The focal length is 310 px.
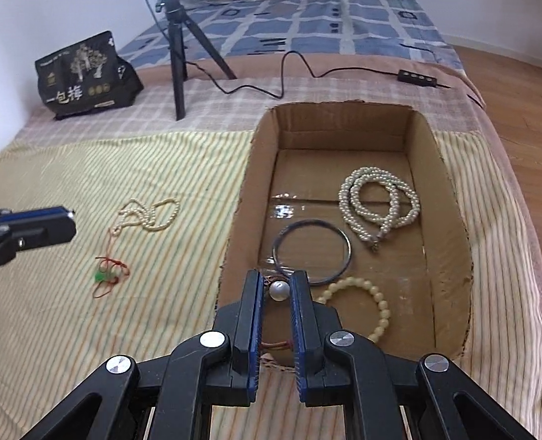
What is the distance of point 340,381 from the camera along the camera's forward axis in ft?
0.231

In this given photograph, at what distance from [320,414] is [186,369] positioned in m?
0.174

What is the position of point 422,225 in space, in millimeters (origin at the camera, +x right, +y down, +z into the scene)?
(144, 7, 268)

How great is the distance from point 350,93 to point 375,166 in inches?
6.69

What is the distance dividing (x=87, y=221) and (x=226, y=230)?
18.9cm

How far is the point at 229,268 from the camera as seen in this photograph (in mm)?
216

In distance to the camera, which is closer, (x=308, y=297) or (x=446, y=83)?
(x=308, y=297)

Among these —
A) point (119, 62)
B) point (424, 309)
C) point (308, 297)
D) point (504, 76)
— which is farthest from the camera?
point (504, 76)

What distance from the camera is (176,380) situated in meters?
0.065

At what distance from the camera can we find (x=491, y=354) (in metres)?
0.192

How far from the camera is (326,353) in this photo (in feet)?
0.258

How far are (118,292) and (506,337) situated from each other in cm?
36.6

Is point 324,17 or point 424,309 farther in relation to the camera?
point 324,17

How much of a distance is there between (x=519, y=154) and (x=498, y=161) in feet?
2.173

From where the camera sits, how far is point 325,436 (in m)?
0.182

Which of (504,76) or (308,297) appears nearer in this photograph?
(308,297)

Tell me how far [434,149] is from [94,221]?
38.8 cm

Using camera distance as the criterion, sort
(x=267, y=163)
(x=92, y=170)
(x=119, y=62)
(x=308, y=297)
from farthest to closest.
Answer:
(x=119, y=62), (x=92, y=170), (x=267, y=163), (x=308, y=297)

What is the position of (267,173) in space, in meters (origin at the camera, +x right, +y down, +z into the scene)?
(-0.003, -0.048, 0.315)

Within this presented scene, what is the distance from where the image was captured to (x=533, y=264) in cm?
23.4

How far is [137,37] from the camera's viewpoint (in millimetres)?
891

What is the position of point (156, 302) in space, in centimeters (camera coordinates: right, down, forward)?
(-10.7, 7.8, 26.8)

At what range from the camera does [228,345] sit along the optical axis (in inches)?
3.16
